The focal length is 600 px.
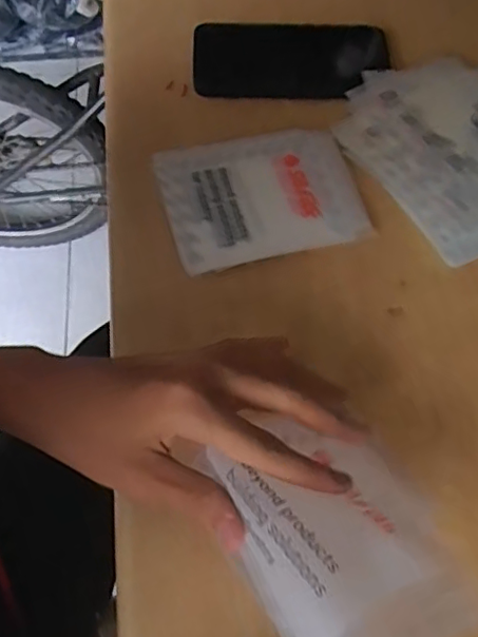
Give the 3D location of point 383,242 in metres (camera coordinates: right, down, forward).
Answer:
(0.096, -0.051, 0.409)

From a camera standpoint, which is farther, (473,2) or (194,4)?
(473,2)

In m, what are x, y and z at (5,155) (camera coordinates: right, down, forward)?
(-0.407, -0.285, 1.039)

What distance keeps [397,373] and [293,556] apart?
0.160 metres

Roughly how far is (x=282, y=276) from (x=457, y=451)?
5.76 inches

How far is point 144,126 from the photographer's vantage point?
45.1 cm

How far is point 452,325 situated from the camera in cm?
38.7

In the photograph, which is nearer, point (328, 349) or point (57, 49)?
point (328, 349)

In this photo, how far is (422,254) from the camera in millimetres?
404

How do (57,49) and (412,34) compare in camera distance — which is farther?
(57,49)

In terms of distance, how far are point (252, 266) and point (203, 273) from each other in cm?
3.3

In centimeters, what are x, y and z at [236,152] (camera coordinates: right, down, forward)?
(-0.2, -11.9, 43.2)

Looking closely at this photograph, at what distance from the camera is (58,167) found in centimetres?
103.7

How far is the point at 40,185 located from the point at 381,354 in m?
0.863

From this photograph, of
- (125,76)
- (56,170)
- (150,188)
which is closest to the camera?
(150,188)

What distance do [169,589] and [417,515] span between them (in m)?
0.131

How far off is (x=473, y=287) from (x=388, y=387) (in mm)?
93

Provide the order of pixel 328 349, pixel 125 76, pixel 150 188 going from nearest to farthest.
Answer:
pixel 328 349, pixel 150 188, pixel 125 76

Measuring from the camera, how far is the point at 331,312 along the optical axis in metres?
0.381

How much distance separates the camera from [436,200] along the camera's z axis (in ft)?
1.363

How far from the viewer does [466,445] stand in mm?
351

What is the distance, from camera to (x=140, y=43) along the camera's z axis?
0.483m

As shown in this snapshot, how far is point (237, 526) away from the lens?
0.269m
